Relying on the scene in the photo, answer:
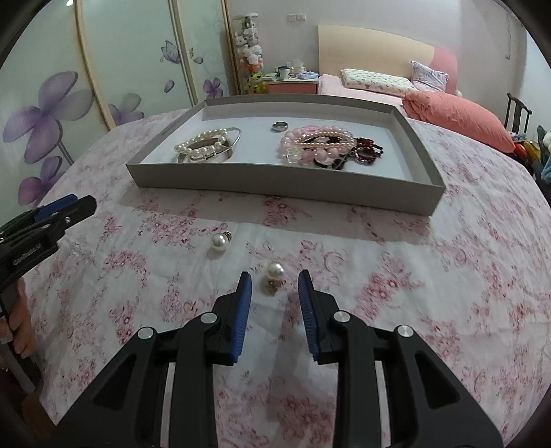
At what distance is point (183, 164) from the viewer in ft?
0.58

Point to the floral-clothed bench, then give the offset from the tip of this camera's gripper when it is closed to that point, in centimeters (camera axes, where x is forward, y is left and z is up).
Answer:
[447, 275], offset (-1.0, -13.0, -0.3)

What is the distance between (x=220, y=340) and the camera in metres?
0.07

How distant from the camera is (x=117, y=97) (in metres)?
0.71

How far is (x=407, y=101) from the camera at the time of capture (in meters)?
1.05

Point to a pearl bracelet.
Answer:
(203, 141)

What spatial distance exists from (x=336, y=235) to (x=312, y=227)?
0.02 meters

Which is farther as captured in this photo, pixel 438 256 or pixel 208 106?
pixel 208 106

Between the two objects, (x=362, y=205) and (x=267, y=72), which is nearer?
(x=362, y=205)

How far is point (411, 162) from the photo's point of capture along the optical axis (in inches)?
7.83

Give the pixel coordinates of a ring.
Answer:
(280, 126)

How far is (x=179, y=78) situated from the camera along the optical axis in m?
1.13

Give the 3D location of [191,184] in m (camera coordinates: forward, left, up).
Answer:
(0.196, 0.083, 0.039)

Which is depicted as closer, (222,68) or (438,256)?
(438,256)

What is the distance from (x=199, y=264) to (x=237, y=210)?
0.188 feet

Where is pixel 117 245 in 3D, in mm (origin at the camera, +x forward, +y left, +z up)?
(165, 154, -21)

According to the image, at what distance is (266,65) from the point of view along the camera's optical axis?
1.73 meters

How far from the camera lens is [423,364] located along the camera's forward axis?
49 mm

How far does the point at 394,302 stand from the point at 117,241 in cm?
24.2

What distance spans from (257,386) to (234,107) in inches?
14.72
